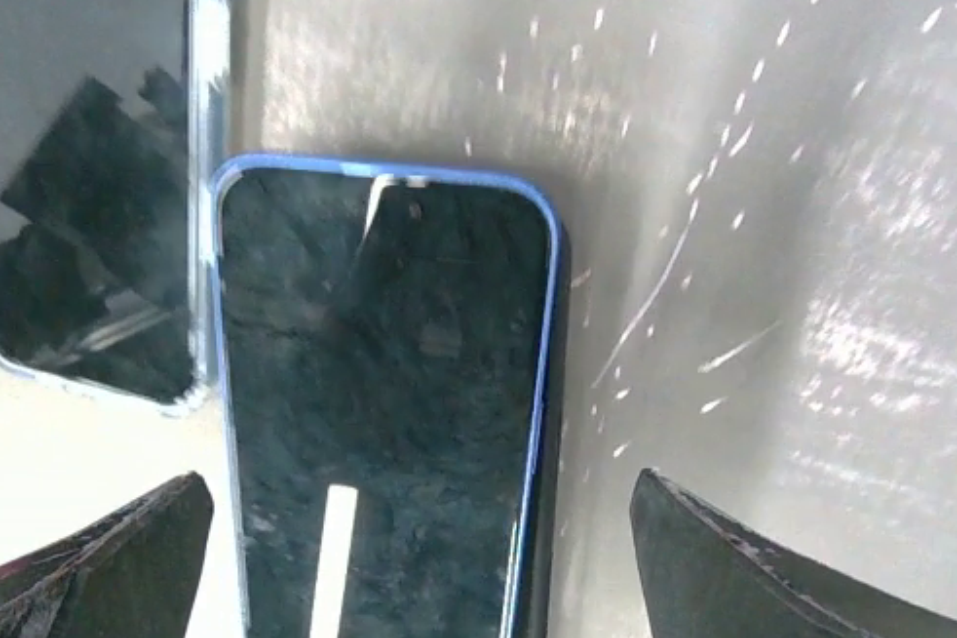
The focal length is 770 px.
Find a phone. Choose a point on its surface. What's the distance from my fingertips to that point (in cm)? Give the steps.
Where the fingertips would meet: at (421, 490), depth: about 14.9 cm
Phone: at (390, 293), depth: about 15.7 cm
Forward = object depth - fingertip depth = 15.7 - 14.9 = 0.8 cm
Right of the fingertips: about -0.6 cm
Down from the fingertips: about -3.9 cm
Total distance = sqrt(forward^2 + right^2 + down^2) = sqrt(0.8^2 + (-0.6)^2 + (-3.9)^2) = 4.0 cm
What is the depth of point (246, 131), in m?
0.178
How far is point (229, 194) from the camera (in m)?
0.158
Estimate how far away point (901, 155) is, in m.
0.141
